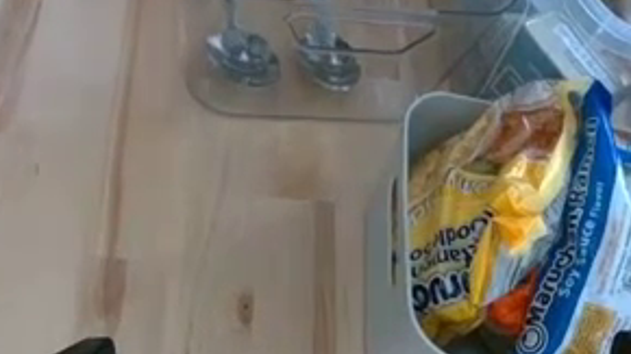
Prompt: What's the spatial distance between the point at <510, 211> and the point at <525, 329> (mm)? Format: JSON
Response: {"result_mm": 51}

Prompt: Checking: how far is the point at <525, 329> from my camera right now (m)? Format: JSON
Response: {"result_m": 0.297}

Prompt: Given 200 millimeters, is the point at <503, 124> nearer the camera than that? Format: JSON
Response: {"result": false}

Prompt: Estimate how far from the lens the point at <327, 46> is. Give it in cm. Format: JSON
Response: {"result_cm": 45.0}

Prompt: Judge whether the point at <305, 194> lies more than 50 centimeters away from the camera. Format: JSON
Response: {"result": false}

